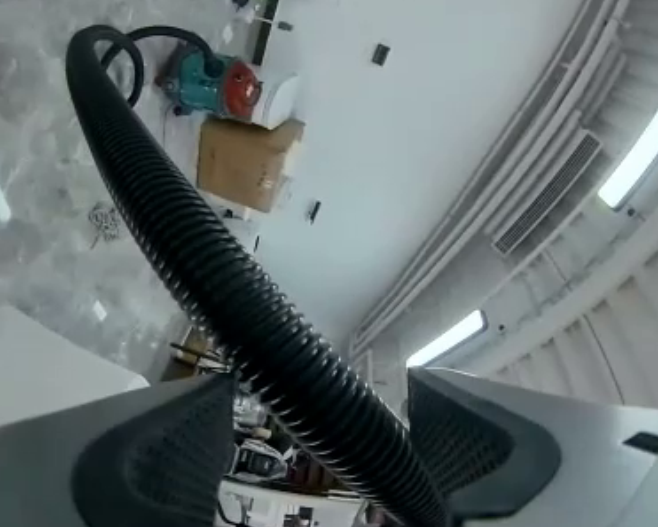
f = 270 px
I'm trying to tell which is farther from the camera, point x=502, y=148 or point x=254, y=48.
point x=502, y=148
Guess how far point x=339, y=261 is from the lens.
3.61 meters
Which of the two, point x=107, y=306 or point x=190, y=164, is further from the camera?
point x=190, y=164
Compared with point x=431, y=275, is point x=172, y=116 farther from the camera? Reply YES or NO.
NO
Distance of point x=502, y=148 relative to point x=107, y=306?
3.38 meters
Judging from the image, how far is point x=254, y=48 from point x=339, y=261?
2.65 meters
